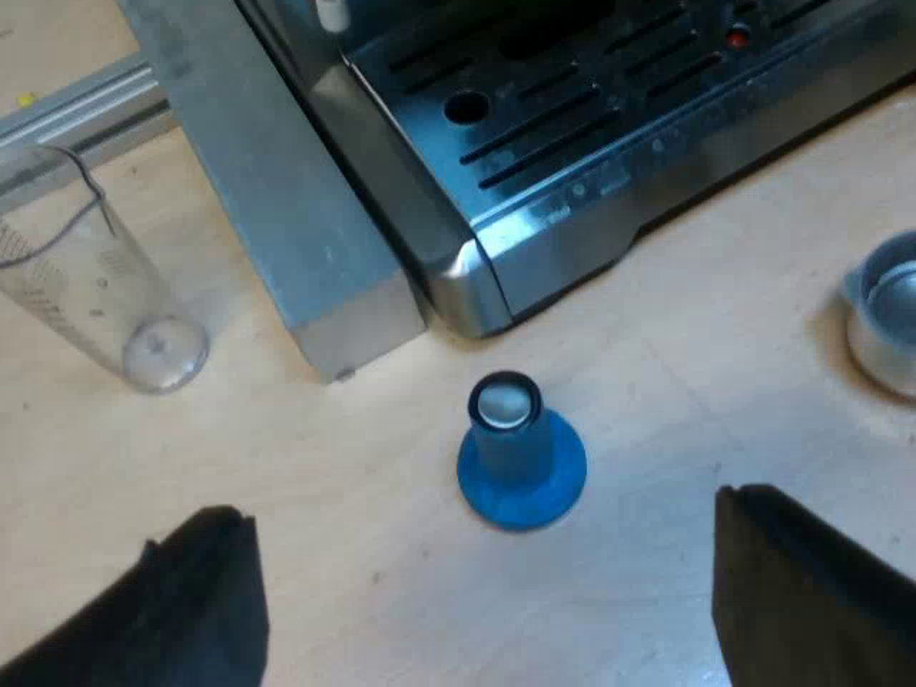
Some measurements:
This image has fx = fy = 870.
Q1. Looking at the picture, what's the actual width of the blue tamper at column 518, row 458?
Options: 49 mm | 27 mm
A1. 49 mm

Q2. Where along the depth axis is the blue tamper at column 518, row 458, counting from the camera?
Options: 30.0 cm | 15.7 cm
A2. 30.0 cm

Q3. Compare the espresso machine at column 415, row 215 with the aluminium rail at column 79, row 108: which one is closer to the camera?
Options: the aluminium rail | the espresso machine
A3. the espresso machine

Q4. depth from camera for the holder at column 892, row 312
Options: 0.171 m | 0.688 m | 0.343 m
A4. 0.343 m

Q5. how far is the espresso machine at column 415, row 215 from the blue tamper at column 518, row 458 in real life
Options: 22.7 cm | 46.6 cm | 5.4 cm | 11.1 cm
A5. 11.1 cm

